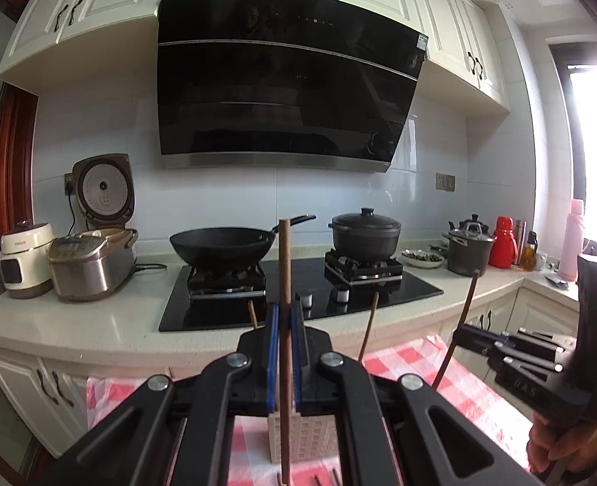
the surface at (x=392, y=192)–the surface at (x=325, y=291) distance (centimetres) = 72
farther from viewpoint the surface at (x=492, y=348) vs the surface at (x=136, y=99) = surface at (x=136, y=99)
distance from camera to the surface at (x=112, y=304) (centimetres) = 56
